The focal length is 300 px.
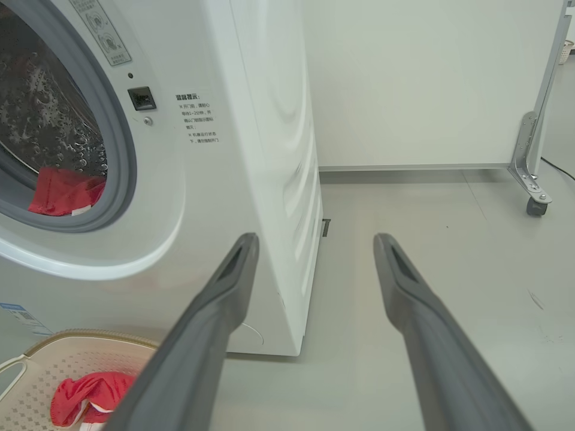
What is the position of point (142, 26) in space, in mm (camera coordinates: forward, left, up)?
(246, 116, 151)

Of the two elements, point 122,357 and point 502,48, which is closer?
point 122,357

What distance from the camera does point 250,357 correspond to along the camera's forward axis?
0.552m

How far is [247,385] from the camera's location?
510 mm

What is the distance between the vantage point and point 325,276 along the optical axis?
69.7 cm

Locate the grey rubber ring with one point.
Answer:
[121,160]

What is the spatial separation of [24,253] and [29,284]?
6.7cm

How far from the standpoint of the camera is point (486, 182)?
3.036 feet

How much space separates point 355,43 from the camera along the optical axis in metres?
0.764

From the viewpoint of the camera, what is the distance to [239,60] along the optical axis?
28.8cm

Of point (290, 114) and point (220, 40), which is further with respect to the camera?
point (290, 114)

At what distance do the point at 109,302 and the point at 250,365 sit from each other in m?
0.269

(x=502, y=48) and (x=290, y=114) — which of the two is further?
(x=502, y=48)

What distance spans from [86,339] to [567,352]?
82.5 cm

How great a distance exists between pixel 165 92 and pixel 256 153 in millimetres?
100

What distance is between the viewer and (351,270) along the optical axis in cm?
70.2

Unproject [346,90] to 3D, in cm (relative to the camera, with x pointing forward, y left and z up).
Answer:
(83.0, -16.0, 34.7)

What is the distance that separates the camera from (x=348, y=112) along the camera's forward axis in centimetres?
86.2
